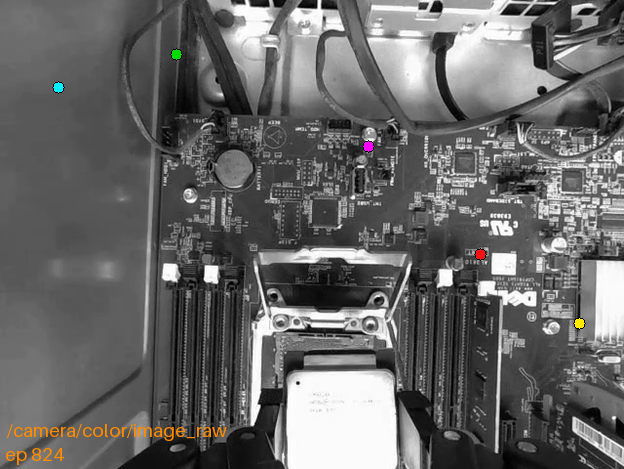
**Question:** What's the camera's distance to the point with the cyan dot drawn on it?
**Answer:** The camera is separated from the point with the cyan dot drawn on it by 5.0 in.

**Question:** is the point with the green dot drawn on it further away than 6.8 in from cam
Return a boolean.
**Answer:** true

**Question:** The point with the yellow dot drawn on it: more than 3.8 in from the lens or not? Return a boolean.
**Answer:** true

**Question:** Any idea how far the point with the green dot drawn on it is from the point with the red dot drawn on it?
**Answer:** The point with the green dot drawn on it and the point with the red dot drawn on it are 8.0 in apart.

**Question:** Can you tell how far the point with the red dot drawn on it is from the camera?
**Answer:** The camera sees the point with the red dot drawn on it at a depth of 8.1 in.

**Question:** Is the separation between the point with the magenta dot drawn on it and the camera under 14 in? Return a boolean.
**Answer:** true

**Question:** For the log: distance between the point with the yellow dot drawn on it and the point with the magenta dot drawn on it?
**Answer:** The straight-line distance between the point with the yellow dot drawn on it and the point with the magenta dot drawn on it is 5.8 in.

